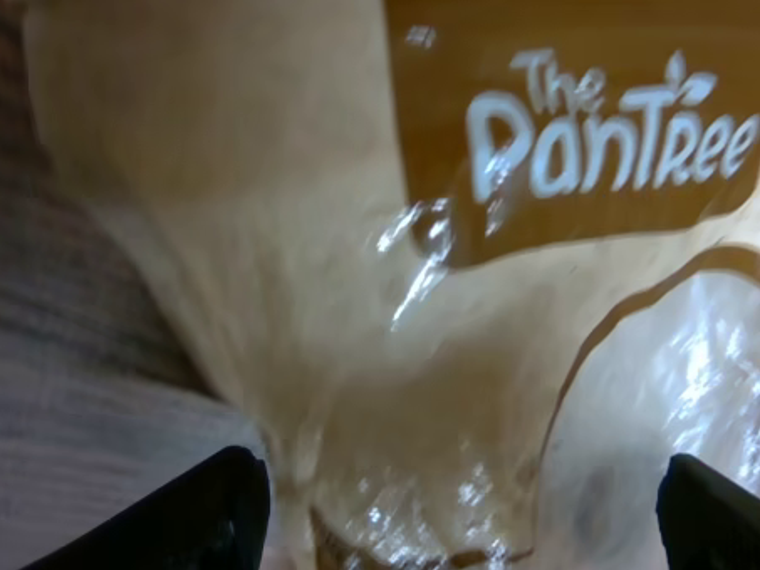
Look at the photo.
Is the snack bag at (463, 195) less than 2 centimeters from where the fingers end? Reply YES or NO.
NO
